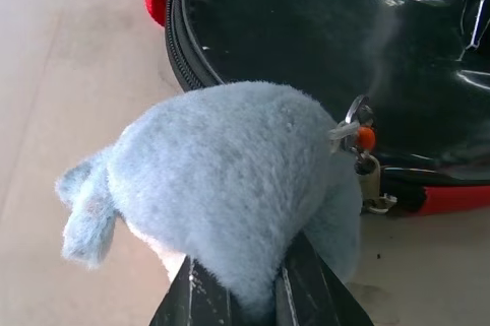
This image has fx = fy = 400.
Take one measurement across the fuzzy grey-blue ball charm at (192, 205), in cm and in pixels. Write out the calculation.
Real span ≈ 7.0 cm
Edges: (70, 217), (359, 189)
Span in the image = √((359 - 70)² + (217 - 189)²) = 290 px
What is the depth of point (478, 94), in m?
0.161
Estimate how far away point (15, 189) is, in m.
0.151
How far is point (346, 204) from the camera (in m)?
0.092
